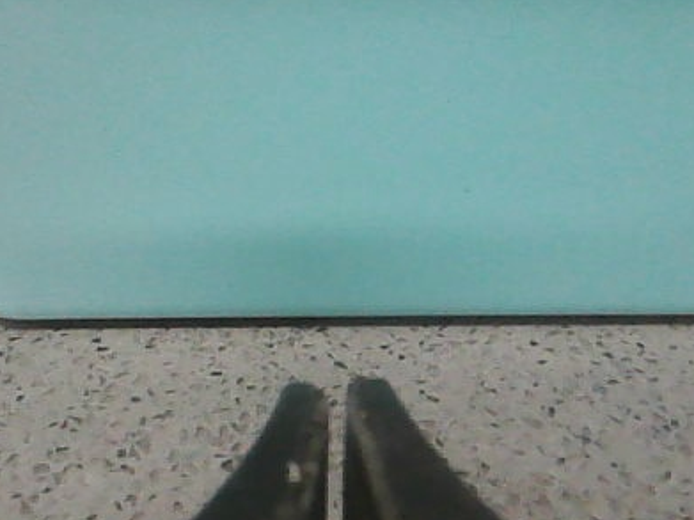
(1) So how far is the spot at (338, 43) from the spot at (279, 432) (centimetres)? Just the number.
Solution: 8.1
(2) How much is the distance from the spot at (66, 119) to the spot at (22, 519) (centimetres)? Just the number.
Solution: 7.1
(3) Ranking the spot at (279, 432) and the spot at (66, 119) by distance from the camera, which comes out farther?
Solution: spot at (66, 119)
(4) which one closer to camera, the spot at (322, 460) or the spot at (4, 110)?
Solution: spot at (322, 460)
